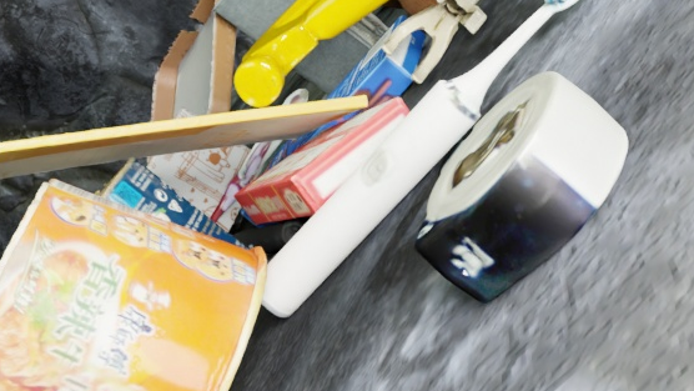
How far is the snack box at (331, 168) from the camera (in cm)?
66.1
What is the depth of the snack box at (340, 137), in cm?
78.6
